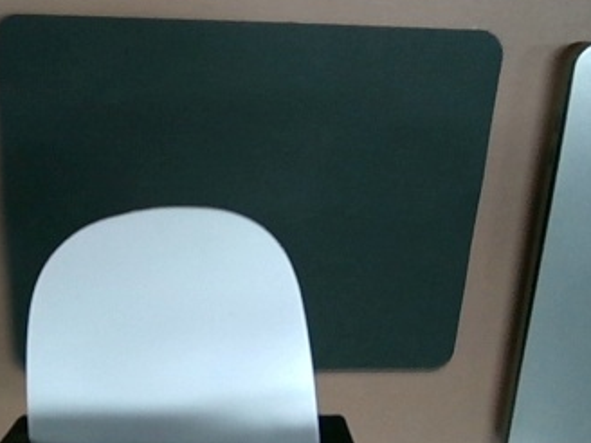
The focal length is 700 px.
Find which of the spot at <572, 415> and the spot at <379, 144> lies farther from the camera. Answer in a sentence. Seen from the camera, of the spot at <572, 415> and the spot at <379, 144> the further one is the spot at <572, 415>.
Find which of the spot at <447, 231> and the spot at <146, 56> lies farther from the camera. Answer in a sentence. Seen from the camera, of the spot at <447, 231> and the spot at <146, 56> the further one is the spot at <447, 231>.
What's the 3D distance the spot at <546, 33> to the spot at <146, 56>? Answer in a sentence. Going straight from the spot at <546, 33> to the spot at <146, 56> covers 165 millimetres.
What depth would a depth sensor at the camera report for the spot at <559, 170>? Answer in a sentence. From the lens, the spot at <559, 170> is about 317 millimetres away.
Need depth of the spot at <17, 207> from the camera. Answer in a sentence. The spot at <17, 207> sits 285 millimetres from the camera.
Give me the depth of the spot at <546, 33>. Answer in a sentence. Along the camera's viewing axis, the spot at <546, 33> is 295 millimetres out.
